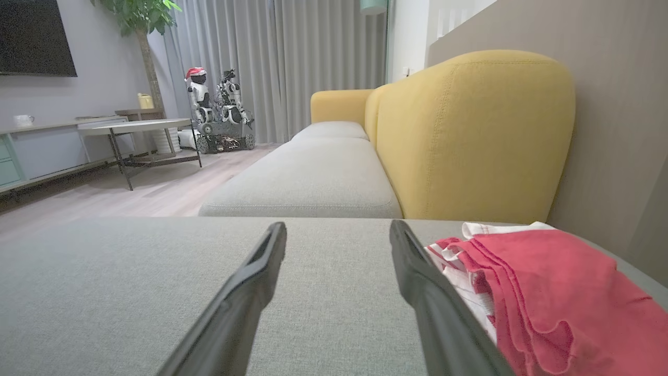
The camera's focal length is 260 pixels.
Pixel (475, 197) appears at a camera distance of 21.9 in.
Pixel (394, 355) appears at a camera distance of 8.6 in.
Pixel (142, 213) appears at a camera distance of 59.0 in.
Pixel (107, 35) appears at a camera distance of 98.3 in.
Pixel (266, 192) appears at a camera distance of 27.6 in.
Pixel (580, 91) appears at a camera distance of 20.3 in.
